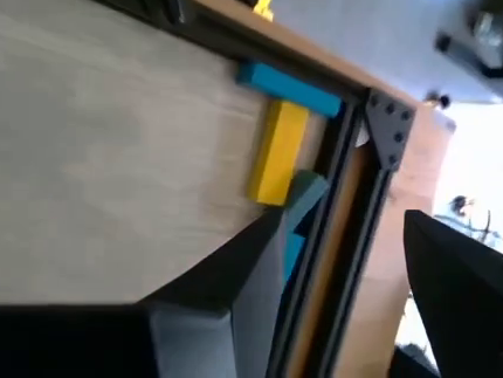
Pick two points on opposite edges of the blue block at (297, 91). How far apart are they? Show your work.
Actual span ≈ 8.2 cm
Edge pixels: (240, 68), (339, 108)
Span in the image = √((339 − 240)² + (108 − 68)²) = 107 px
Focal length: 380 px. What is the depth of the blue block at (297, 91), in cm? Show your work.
Depth = focal length × actual span / span in the image = 380 × 8.2 / 107 = 29.1 cm
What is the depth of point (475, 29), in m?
1.702
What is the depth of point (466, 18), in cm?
168.3
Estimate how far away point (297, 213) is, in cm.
29.3
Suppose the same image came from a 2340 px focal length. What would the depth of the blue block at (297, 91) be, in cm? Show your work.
Depth = focal length × actual span / span in the image = 2340 × 8.2 / 107 = 179.3 cm
